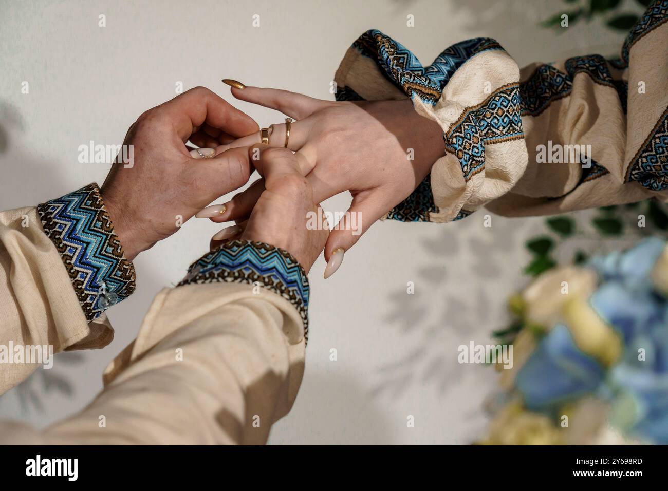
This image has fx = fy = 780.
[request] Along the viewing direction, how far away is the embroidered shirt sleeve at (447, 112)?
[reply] By my estimate, the embroidered shirt sleeve at (447, 112) is 0.530 m from the camera.
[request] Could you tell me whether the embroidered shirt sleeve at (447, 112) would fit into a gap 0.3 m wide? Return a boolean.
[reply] true
